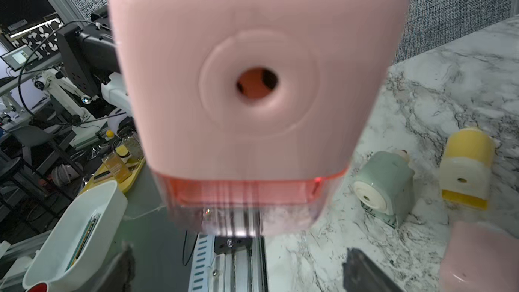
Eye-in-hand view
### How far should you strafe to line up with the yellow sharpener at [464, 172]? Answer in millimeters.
right by 270 millimeters

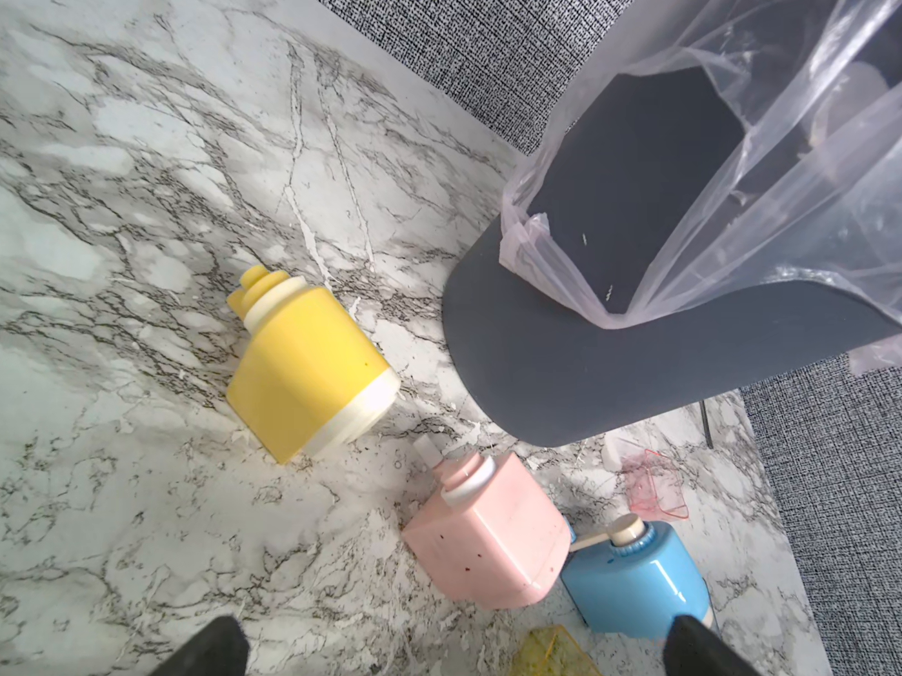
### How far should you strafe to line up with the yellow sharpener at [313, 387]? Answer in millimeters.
left by 57 millimeters

